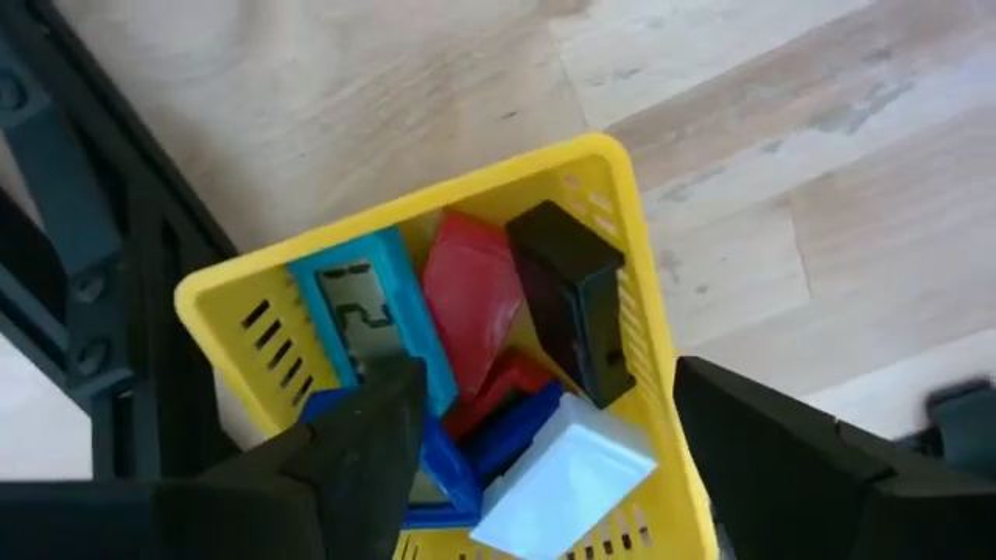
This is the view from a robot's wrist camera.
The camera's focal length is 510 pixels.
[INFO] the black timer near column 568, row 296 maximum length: 6.1cm
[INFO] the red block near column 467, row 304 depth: 15.9cm
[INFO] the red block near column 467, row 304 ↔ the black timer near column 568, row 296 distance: 4.2cm
